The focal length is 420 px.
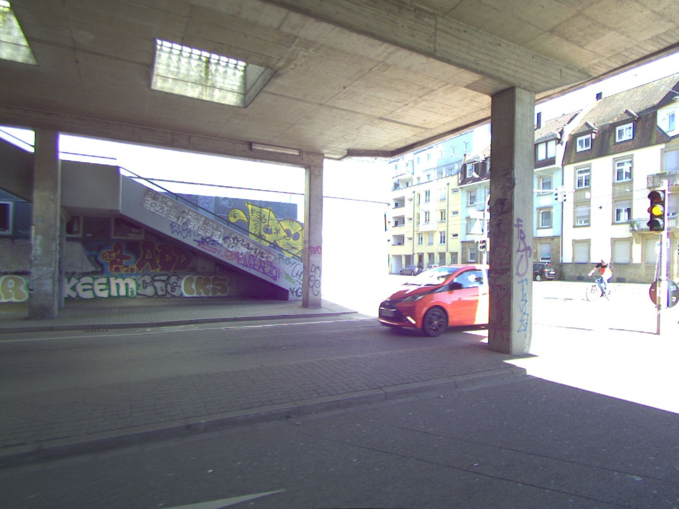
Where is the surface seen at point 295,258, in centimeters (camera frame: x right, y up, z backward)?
(-159, -15, -1525)

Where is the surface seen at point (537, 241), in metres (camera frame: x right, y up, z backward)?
(20.80, 1.27, -42.61)

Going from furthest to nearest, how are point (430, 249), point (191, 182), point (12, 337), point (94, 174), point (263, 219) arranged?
1. point (430, 249)
2. point (263, 219)
3. point (191, 182)
4. point (94, 174)
5. point (12, 337)

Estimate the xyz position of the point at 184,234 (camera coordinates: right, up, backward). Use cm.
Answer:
(-491, 61, -1362)

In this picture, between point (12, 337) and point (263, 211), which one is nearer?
point (12, 337)

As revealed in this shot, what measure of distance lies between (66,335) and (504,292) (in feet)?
27.6

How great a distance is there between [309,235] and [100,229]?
6.90m

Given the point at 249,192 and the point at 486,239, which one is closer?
the point at 486,239

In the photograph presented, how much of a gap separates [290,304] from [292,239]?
4.03 m

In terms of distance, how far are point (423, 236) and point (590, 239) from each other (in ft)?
81.7

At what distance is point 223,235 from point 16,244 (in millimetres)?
5978

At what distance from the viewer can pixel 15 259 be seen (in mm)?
13271

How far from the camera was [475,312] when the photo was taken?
882cm

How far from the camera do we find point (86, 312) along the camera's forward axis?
11.3m

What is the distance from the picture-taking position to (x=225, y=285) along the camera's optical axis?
16.0 metres

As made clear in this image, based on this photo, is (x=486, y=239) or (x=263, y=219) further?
(x=263, y=219)

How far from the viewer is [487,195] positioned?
6.66 m

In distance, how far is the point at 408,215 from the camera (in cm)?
6354

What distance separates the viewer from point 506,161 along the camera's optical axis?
6296 mm

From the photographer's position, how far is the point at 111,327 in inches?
399

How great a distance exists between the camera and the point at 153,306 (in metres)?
12.8

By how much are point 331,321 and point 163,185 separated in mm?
8529

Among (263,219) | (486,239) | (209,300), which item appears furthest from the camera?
(263,219)
